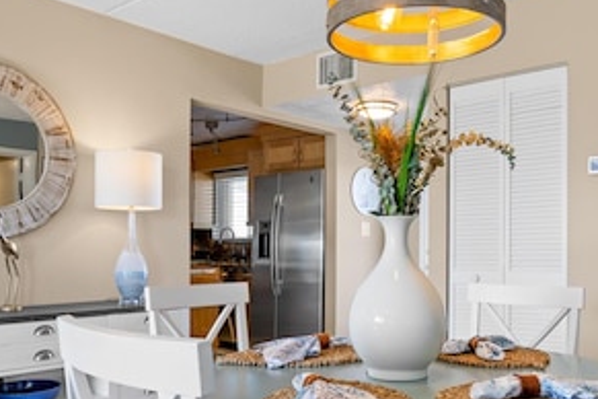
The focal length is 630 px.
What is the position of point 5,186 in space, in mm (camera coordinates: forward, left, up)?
(3289, 1502, 58)

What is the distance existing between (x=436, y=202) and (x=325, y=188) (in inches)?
80.8

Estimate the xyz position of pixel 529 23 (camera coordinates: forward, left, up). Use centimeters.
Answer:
(340, -124, 93)

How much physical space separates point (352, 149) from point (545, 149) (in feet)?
8.04

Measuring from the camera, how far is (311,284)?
573 cm

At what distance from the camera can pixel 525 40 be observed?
3.40 m

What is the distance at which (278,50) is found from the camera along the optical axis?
4377mm

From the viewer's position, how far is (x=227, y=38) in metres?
4.13

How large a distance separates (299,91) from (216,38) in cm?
70

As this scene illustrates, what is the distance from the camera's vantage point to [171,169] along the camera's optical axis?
13.3ft

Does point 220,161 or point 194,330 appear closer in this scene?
point 194,330

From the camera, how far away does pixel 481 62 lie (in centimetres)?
356

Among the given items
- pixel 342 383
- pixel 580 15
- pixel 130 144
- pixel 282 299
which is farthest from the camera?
pixel 282 299

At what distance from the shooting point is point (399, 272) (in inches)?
59.0

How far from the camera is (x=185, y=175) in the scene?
4154 millimetres

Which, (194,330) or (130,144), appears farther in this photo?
(194,330)

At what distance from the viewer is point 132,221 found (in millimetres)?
3547

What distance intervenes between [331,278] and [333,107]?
169 cm

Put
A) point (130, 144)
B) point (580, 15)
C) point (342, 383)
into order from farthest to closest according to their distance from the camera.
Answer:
point (130, 144) → point (580, 15) → point (342, 383)

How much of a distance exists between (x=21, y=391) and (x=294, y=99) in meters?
2.59

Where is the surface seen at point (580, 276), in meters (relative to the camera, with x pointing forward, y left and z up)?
(3.11, -1.44, -0.40)

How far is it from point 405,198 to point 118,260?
2449mm

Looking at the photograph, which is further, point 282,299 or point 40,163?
point 282,299
